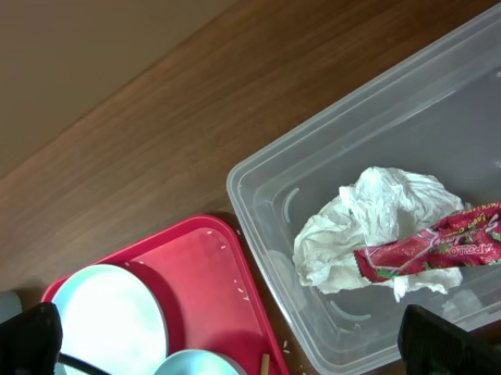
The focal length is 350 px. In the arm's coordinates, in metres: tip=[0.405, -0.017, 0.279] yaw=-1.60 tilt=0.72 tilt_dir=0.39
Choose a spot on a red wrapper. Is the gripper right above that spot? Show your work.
Red wrapper: pixel (468, 240)
Spot straight below the gripper: (324, 284)
Gap right in the picture ≈ 0.122 m
Gap up in the picture ≈ 0.038 m
Picture right, in the arm's axes = (cos(yaw), sin(yaw)) = (cos(-1.60), sin(-1.60)) = (-0.029, -1.000)
Picture up, in the arm's axes = (-sin(yaw), cos(yaw)) = (1.000, -0.029)
Move = gap right × picture right + gap up × picture up = 0.122 × (-0.029, -1.000) + 0.038 × (1.000, -0.029) = (0.034, -0.123) m
Target = tip + move = (0.405, -0.017) + (0.034, -0.123) = (0.439, -0.140) m
Length of the move = √(0.034² + (-0.123)²) = 0.128 m
Lined up (within 0.02 m)? 0.128 ≥ 0.02, so no
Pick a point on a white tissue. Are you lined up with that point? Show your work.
White tissue: pixel (396, 201)
Spot straight below the gripper: (324, 284)
Gap right in the picture ≈ 0.070 m
Gap up in the picture ≈ 0.074 m
Picture right, in the arm's axes = (cos(yaw), sin(yaw)) = (cos(-1.60), sin(-1.60)) = (-0.029, -1.000)
Picture up, in the arm's axes = (-sin(yaw), cos(yaw)) = (1.000, -0.029)
Move = gap right × picture right + gap up × picture up = 0.070 × (-0.029, -1.000) + 0.074 × (1.000, -0.029) = (0.072, -0.072) m
Target = tip + move = (0.405, -0.017) + (0.072, -0.072) = (0.477, -0.089) m
Length of the move = √(0.072² + (-0.072)²) = 0.102 m
Lined up (within 0.02 m)? 0.102 ≥ 0.02, so no
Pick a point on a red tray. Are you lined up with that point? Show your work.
Red tray: pixel (185, 261)
Spot straight below the gripper: (324, 284)
Gap right in the picture ≈ -0.160 m
Gap up in the picture ≈ 0.022 m
Picture right, in the arm's axes = (cos(yaw), sin(yaw)) = (cos(-1.60), sin(-1.60)) = (-0.029, -1.000)
Picture up, in the arm's axes = (-sin(yaw), cos(yaw)) = (1.000, -0.029)
Move = gap right × picture right + gap up × picture up = -0.160 × (-0.029, -1.000) + 0.022 × (1.000, -0.029) = (0.027, 0.159) m
Target = tip + move = (0.405, -0.017) + (0.027, 0.159) = (0.432, 0.142) m
Length of the move = √(0.027² + 0.159²) = 0.161 m
Lined up (within 0.02 m)? 0.161 ≥ 0.02, so no
